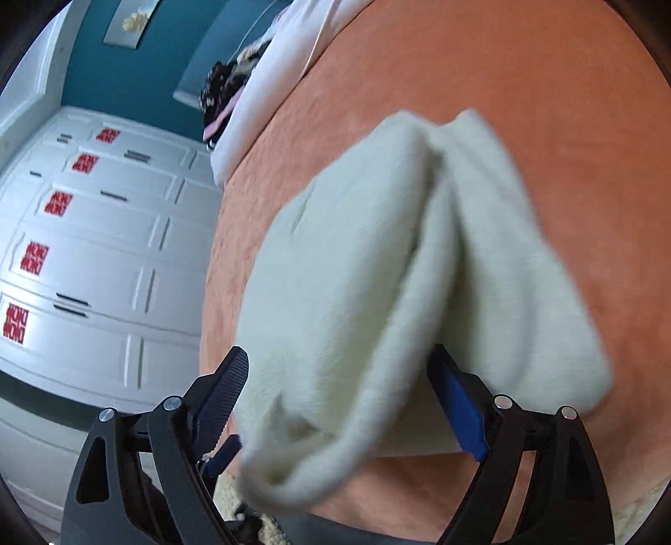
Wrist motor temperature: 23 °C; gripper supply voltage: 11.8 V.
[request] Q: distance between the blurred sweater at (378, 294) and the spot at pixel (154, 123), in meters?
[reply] 2.487 meters
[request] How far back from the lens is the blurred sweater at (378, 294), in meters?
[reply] 0.110 meters
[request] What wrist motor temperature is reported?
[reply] The reported temperature is 23 °C.
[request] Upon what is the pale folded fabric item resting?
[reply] The pale folded fabric item is resting on an orange-brown covered surface.
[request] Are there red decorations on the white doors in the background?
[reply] Yes, there are red decorations on the white doors.
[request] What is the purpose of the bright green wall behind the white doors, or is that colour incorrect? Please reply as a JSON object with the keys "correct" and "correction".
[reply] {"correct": false, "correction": "The wall in the background is teal blue, not bright green."}
